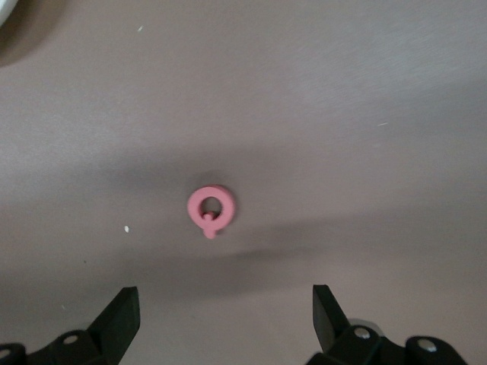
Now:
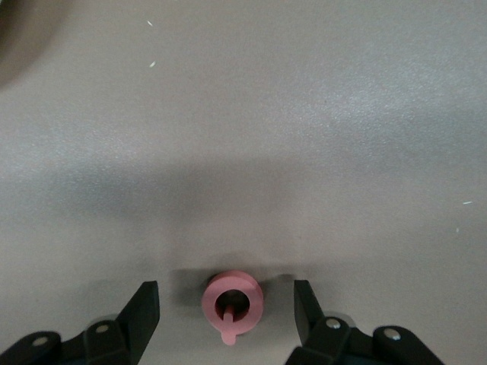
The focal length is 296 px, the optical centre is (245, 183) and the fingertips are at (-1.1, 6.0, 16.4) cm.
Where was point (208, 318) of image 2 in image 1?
[193, 218]
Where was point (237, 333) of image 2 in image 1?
[215, 229]
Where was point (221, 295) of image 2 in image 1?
[202, 203]
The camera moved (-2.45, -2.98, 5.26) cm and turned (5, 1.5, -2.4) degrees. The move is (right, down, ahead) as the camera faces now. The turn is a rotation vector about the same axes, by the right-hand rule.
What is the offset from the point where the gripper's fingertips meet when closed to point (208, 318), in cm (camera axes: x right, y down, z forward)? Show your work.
In image 1: (193, 218)
Lens distortion: small
With the camera's turn undone = (193, 218) rotated by (-5, -1.5, 2.4) degrees = (182, 242)
Parallax in y = 242 − 318 = -76 px
Pixels from centre = 242 − 183 = 59 px
Depth = (focal length × move down − pixels from centre × move ahead) ÷ parallax = (296 × (-2.98) − 59 × 5.26) ÷ (-76) = (-882.08 − 310.34) ÷ (-76) = -1192.42 ÷ (-76) = 15.7 cm
Right of the camera = (x − centre x) × depth ÷ focal length = (208 − 245) × 15.7 ÷ 296 = -2.0 cm
Down from the camera = (y − centre y) × depth ÷ focal length = (318 − 183) × 15.7 ÷ 296 = 7.2 cm
From the fingertips = (right, down, depth) − fingertips = (-2.0, 7.2, 15.7) − (-1.1, 6.0, 16.4) = (-0.9, 1.2, -0.7) cm
Between the fingers? maybe
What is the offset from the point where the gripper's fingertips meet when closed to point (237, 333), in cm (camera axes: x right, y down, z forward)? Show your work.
In image 1: (215, 229)
Lens distortion: small
With the camera's turn undone = (215, 229) rotated by (-5, -1.5, 2.4) degrees = (204, 255)
Parallax in y = 255 − 333 = -78 px
Pixels from centre = 255 − 183 = 72 px
Depth = (focal length × move down − pixels from centre × move ahead) ÷ parallax = (296 × (-2.98) − 72 × 5.26) ÷ (-78) = (-882.08 − 378.72) ÷ (-78) = -1260.8 ÷ (-78) = 16.2 cm
Right of the camera = (x − centre x) × depth ÷ focal length = (237 − 245) × 16.2 ÷ 296 = -0.4 cm
Down from the camera = (y − centre y) × depth ÷ focal length = (333 − 183) × 16.2 ÷ 296 = 8.2 cm
From the fingertips = (right, down, depth) − fingertips = (-0.4, 8.2, 16.2) − (-1.1, 6.0, 16.4) = (0.7, 2.2, -0.2) cm
Between the fingers? no
